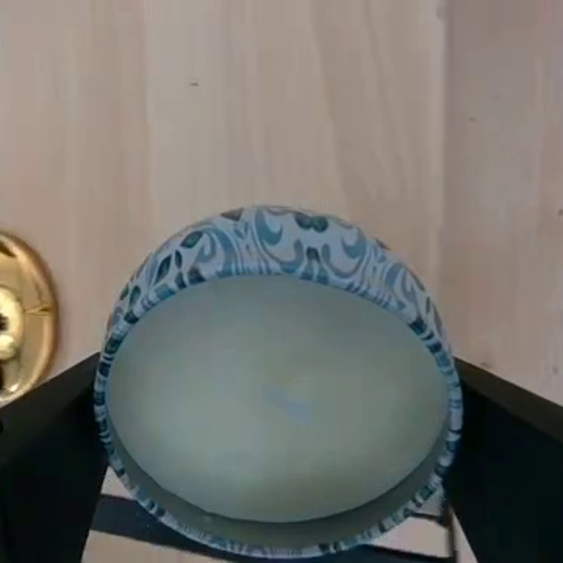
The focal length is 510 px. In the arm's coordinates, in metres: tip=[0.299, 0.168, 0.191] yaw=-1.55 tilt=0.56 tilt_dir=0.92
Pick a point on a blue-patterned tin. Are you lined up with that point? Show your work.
Blue-patterned tin: at (277, 383)
Where the gripper would land: (262, 369)
Gap right in the picture ≈ 0.011 m
Gap up in the picture ≈ 0.002 m
Picture right, in the arm's axes = (cos(yaw), sin(yaw)) = (cos(-1.55), sin(-1.55)) = (0.021, -1.000)
Picture up, in the arm's axes = (-sin(yaw), cos(yaw)) = (1.000, 0.021)
Move = gap right · picture right + gap up · picture up = 0.011 · (0.021, -1.000) + 0.002 · (1.000, 0.021) = (0.002, -0.011) m
Goal = tip + move = (0.299, 0.168) + (0.002, -0.011) = (0.301, 0.157) m
Length of the move = √(0.002² + (-0.011)²) = 0.011 m
Lined up (within 0.02 m)? 0.011 < 0.02, so yes
